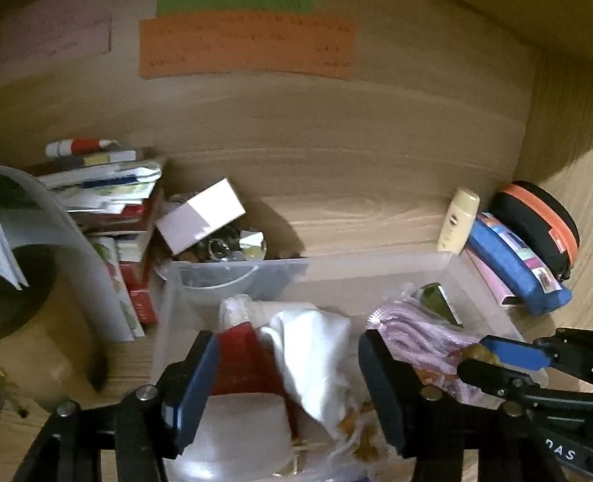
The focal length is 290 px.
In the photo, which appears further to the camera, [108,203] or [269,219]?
[269,219]

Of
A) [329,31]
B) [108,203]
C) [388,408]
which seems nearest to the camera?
[388,408]

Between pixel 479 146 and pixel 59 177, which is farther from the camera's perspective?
pixel 479 146

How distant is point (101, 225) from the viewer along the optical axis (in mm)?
169

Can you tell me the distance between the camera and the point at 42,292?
0.411ft

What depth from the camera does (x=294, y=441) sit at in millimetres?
127

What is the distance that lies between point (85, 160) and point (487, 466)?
0.30m

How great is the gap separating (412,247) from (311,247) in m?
0.15

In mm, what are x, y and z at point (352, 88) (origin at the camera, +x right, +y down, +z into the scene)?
(57, -158, 268)

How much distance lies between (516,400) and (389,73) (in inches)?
12.17

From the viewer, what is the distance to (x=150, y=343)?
229mm

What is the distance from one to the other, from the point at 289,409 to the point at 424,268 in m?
0.19

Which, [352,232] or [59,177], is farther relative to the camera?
[352,232]

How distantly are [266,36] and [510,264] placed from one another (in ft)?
1.20

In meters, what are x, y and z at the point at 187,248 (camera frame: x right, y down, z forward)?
(-0.092, 0.005, 0.235)

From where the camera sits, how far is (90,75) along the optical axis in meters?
0.19

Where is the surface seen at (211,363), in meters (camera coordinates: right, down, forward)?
(-0.032, 0.045, 0.098)

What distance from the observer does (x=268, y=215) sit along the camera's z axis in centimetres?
32.5

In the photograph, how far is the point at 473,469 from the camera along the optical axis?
14.1 centimetres

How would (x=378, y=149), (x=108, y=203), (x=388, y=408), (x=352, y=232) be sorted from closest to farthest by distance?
(x=388, y=408)
(x=108, y=203)
(x=378, y=149)
(x=352, y=232)

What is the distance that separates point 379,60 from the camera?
0.26 m

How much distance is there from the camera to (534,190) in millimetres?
298

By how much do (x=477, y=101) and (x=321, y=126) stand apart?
0.734 ft
